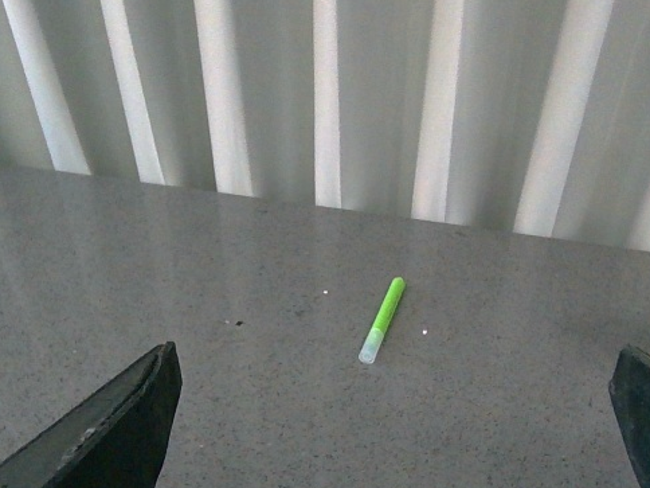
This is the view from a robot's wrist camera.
The point at column 38, row 351 and the point at column 290, row 153: which is further from the camera? point at column 290, row 153
Which is closer: the point at column 261, row 45, the point at column 61, row 344? point at column 61, row 344
Tell me the distance between the camera and the point at column 215, row 281. Answer in millimeters. Roughly is fine. Number only. 617
distance the point at column 261, row 45 and the point at column 369, row 327
Answer in millimeters. Roughly is fine. Number only. 398
